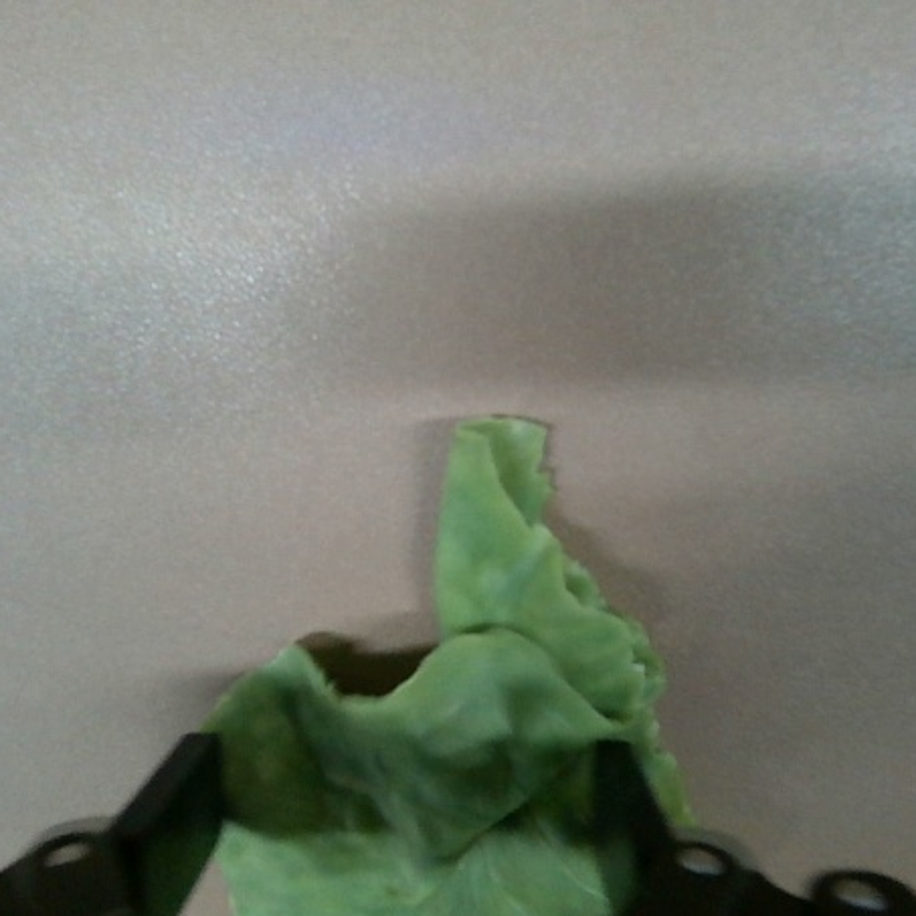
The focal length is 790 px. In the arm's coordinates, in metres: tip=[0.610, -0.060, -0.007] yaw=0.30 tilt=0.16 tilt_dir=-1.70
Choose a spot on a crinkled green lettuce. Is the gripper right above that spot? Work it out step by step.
Crinkled green lettuce: at (405, 830)
Going straight down, the gripper lands at: (406, 790)
Offset right in the picture: about 0.002 m
Offset up in the picture: about 0.003 m
Picture right, in the arm's axes = (cos(yaw), sin(yaw)) = (cos(0.30), sin(0.30)) = (0.955, 0.296)
Picture up, in the arm's axes = (-sin(yaw), cos(yaw)) = (-0.296, 0.955)
Move = offset right * picture right + offset up * picture up = 0.002 * (0.955, 0.296) + 0.003 * (-0.296, 0.955) = (0.001, 0.003) m
Target = tip + move = (0.610, -0.060) + (0.001, 0.003) = (0.611, -0.057) m
Length of the move = sqrt(0.001^2 + 0.003^2) = 0.003 m
Lined up (within 0.02 m)? 0.003 < 0.02, so yes
